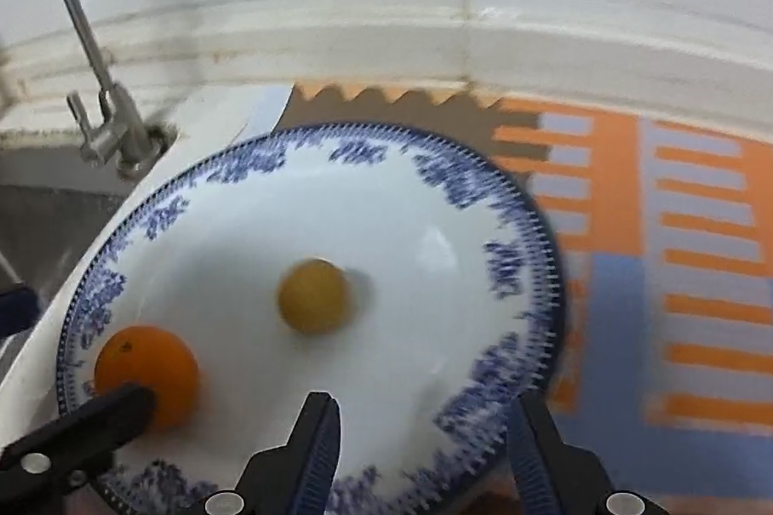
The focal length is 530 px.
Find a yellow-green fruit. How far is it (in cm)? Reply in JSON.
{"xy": [313, 291], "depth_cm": 18.8}
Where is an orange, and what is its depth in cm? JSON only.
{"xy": [152, 357], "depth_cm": 16.1}
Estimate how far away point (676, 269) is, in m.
0.21
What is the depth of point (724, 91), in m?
0.27
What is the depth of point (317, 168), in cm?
26.1
